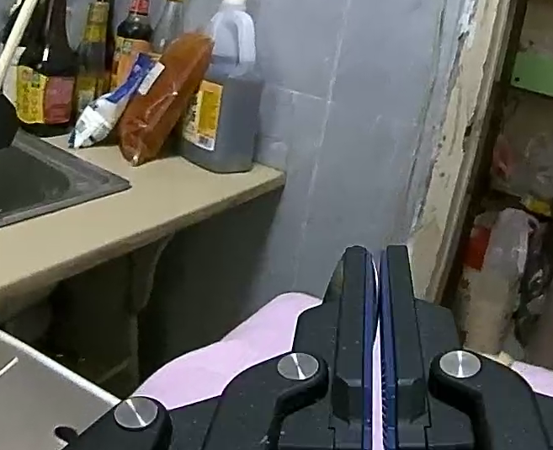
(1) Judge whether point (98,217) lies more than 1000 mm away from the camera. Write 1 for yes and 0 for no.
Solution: 0
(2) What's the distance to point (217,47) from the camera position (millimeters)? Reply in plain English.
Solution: The distance between the lens and point (217,47) is 681 mm.
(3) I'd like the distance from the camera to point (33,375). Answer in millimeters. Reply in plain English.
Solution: The estimated depth of point (33,375) from the camera is 158 mm.
